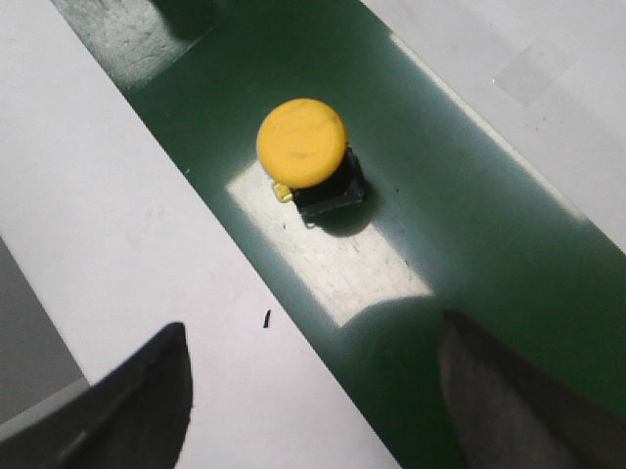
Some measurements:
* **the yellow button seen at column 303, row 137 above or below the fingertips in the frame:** Above
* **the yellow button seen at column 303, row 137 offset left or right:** Left 0.6 cm
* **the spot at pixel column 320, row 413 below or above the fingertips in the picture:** Below
